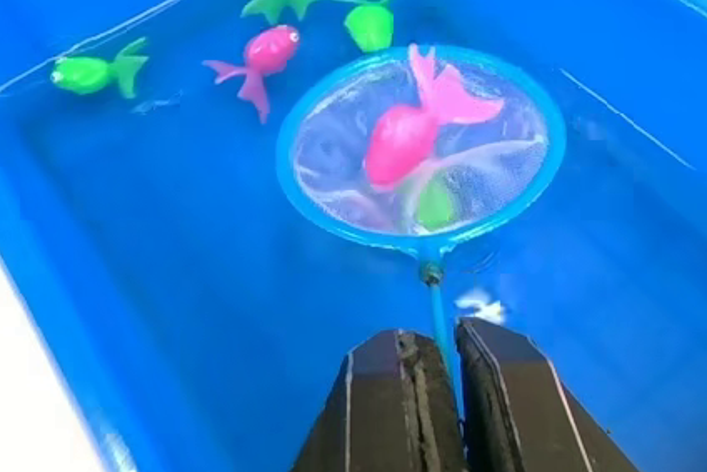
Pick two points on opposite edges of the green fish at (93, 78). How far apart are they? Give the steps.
True size: about 3.3 cm
Endpoints: (58, 87), (141, 67)
Apparent size = sqrt((141 - 58)^2 + (87 - 67)^2) = 85 px
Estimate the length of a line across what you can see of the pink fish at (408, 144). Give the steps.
True size: about 3.8 cm
Endpoints: (377, 188), (459, 73)
Apparent size = sqrt((459 - 377)^2 + (188 - 73)^2) = 141 px
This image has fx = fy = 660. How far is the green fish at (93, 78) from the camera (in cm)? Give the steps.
Distance from the camera = focal length * true size / apparent size = 660 * 3.3 / 85 = 25.6 cm
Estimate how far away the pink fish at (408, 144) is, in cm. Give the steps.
Distance from the camera = focal length * true size / apparent size = 660 * 3.8 / 141 = 17.8 cm
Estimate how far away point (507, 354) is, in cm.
7.7
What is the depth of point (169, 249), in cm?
22.4
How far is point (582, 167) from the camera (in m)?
0.222
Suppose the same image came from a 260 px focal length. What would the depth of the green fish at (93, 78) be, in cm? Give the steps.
Distance from the camera = focal length * true size / apparent size = 260 * 3.3 / 85 = 10.1 cm
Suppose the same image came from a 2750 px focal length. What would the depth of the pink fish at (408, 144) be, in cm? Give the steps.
Distance from the camera = focal length * true size / apparent size = 2750 * 3.8 / 141 = 74.1 cm
